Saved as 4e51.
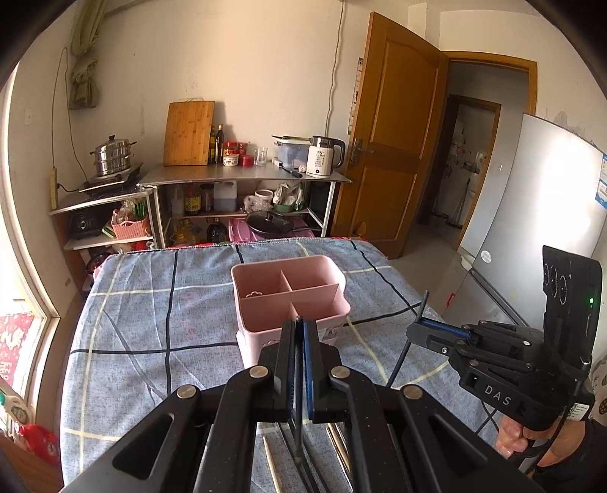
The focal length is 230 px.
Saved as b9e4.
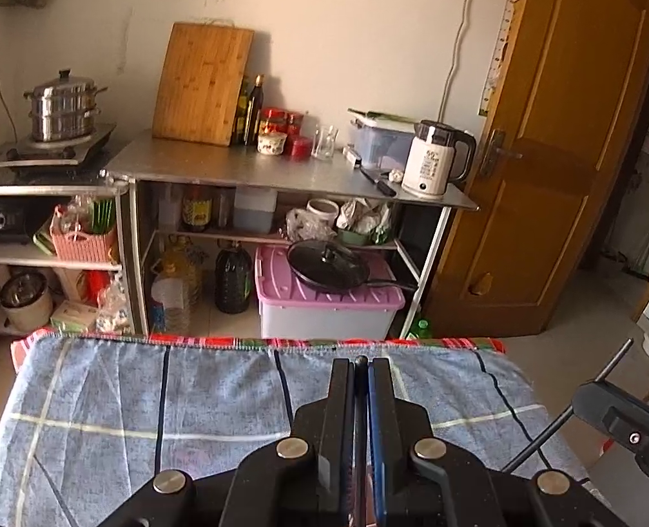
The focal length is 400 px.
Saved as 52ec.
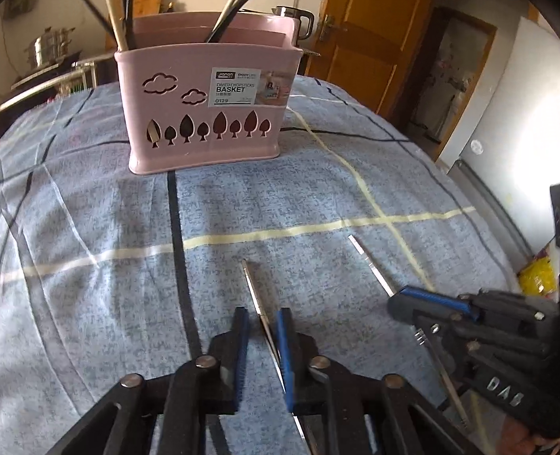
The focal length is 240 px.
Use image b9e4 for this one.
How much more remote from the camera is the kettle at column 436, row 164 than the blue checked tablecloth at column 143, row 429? Estimated 30.1 in.
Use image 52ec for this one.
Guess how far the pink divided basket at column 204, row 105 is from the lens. Somewhere near 6.6 in.
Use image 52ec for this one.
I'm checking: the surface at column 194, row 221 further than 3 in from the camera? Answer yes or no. yes
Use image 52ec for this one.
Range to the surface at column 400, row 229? Roughly 7.8 in.
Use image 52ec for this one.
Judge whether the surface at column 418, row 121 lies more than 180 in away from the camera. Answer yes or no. no
